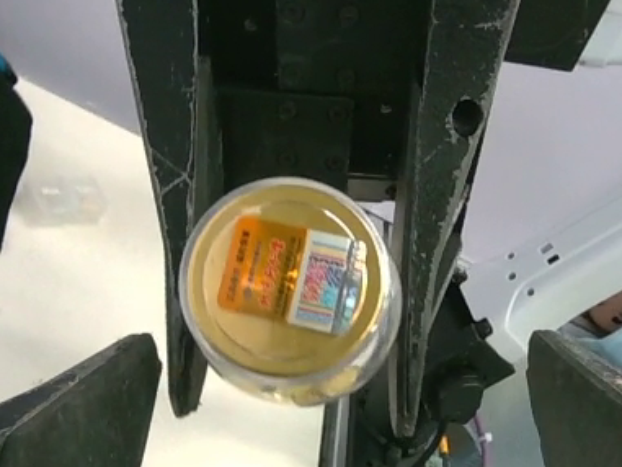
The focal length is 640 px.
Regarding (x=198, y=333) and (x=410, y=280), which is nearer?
(x=198, y=333)

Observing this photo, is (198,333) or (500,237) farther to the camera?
(500,237)

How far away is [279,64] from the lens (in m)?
0.175

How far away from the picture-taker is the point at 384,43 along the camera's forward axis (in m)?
0.170

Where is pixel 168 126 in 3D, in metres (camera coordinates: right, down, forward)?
(-0.035, -0.026, 0.159)

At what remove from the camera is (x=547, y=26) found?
240 mm

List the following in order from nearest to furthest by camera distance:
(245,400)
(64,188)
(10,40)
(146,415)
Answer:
(146,415) → (245,400) → (64,188) → (10,40)

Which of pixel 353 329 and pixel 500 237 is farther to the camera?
pixel 500 237

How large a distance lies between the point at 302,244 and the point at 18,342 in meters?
0.378

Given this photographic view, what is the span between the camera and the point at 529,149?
70.4 cm

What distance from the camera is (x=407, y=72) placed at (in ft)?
0.571

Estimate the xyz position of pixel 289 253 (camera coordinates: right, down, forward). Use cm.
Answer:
(-0.4, 0.4, 11.9)

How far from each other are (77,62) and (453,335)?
0.512 m

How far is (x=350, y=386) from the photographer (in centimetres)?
12.3

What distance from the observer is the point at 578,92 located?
2.161 feet

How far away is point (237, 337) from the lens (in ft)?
0.382

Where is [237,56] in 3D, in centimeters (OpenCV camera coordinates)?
(-2.0, -4.9, 18.2)

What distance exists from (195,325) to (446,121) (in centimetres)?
8.0

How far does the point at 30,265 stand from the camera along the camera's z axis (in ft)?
1.594

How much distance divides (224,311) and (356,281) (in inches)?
0.98

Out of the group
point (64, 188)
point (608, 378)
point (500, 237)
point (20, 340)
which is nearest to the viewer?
point (608, 378)

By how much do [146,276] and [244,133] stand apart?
367 mm

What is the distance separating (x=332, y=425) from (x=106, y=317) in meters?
0.193
